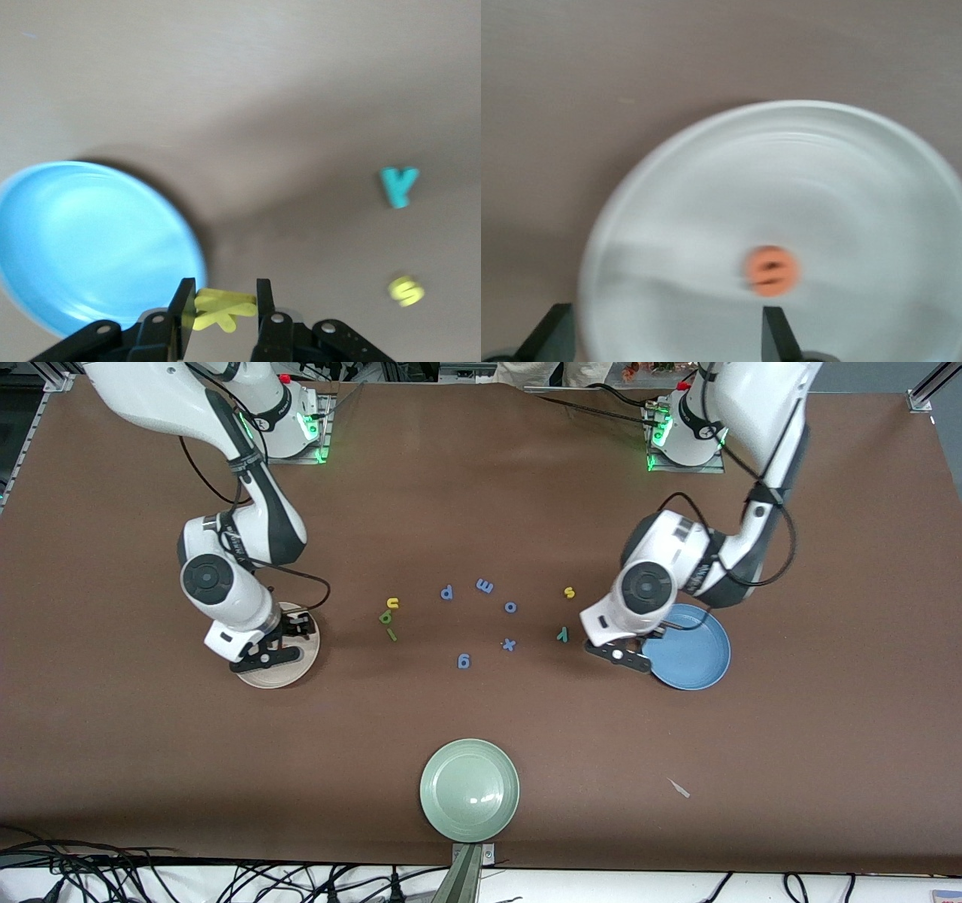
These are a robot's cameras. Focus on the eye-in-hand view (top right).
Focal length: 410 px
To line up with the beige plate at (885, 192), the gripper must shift right.
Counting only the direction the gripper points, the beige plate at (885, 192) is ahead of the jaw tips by 4.9 centimetres.
